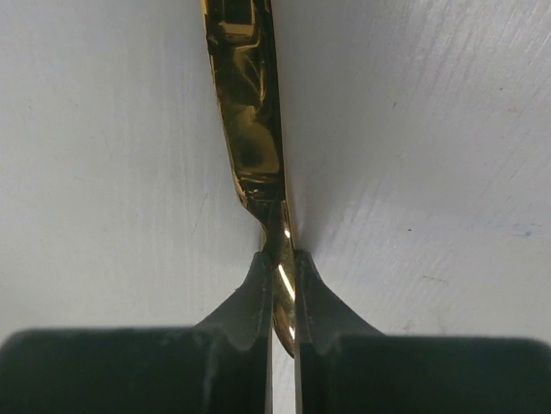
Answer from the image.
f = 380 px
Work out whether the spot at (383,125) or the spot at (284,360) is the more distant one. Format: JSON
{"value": "spot at (284,360)"}

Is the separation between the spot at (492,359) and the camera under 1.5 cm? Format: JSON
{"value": false}

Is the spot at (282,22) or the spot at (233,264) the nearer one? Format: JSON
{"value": "spot at (282,22)"}

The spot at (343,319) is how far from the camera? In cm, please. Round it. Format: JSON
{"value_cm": 8}

